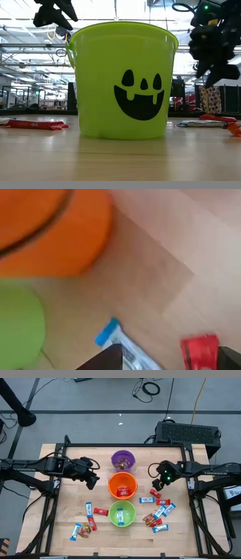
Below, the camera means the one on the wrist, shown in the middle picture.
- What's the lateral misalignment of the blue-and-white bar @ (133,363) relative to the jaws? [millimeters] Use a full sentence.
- Seen from the wrist camera, the blue-and-white bar @ (133,363) is offset from the fingertips by 25 millimeters left.
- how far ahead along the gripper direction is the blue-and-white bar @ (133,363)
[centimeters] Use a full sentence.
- The forward offset of the blue-and-white bar @ (133,363) from the gripper's fingertips along the gripper's axis is 9.5 centimeters.
